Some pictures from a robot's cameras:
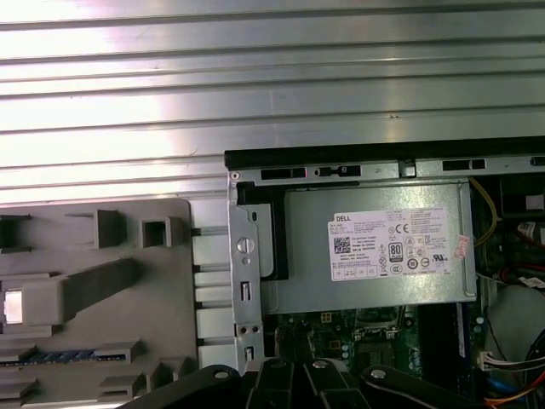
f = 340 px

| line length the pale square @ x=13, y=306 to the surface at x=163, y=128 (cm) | 24 |
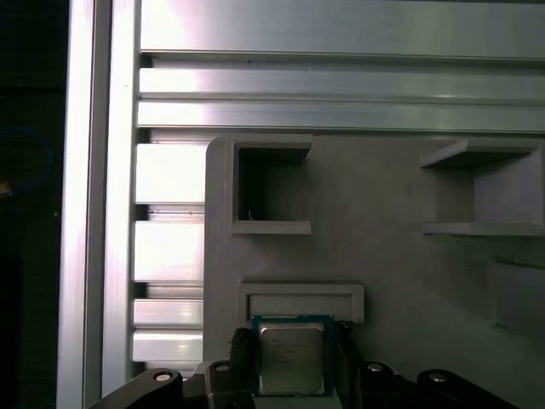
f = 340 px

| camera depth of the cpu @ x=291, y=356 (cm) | 15 |
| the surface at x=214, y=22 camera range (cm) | 18 |
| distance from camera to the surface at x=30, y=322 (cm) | 101 |
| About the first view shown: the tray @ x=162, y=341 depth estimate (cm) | 36 |
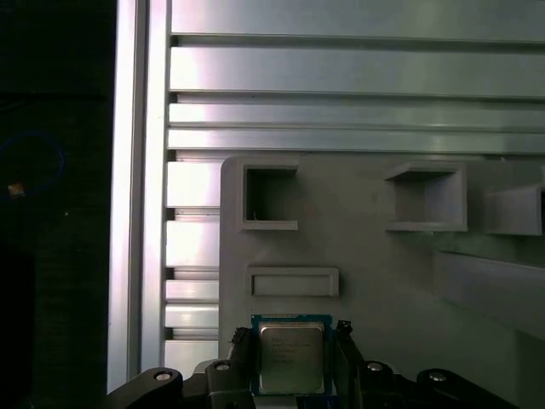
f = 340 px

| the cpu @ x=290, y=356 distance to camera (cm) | 15 |
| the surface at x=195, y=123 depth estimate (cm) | 23 |
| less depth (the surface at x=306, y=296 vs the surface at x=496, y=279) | surface at x=496, y=279 |
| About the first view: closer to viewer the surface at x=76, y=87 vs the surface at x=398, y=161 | surface at x=398, y=161 |
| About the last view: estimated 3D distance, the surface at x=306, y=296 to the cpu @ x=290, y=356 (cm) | 7 |
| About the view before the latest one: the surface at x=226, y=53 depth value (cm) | 18 |
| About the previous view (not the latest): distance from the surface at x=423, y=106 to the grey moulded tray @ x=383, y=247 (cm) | 8 |
